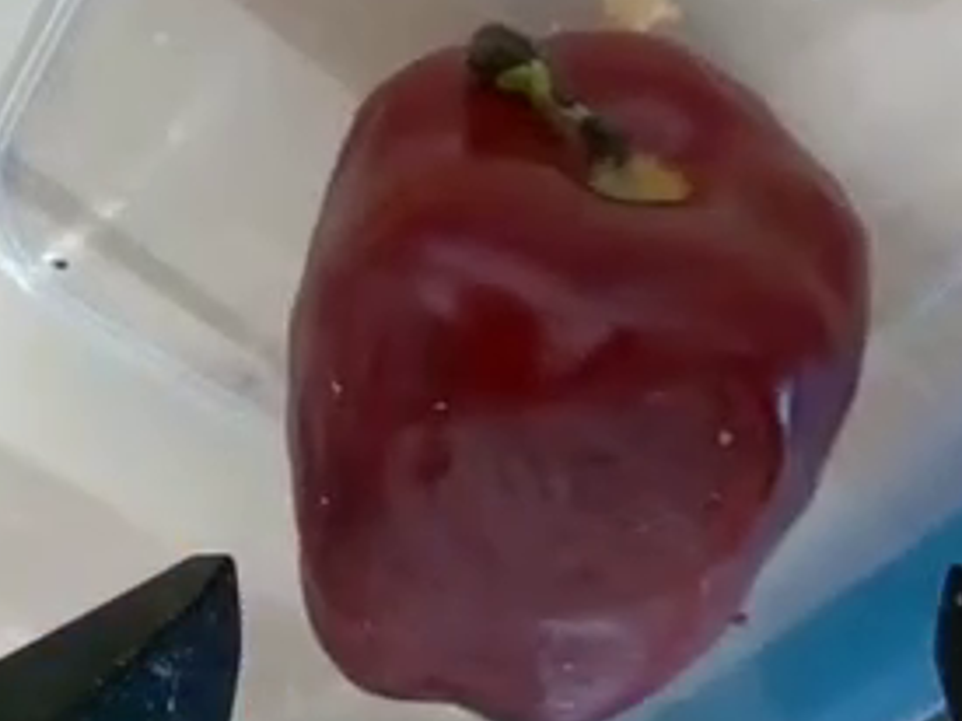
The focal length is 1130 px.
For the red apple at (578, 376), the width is 5.7 cm.
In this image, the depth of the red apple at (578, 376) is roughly 10.5 cm.
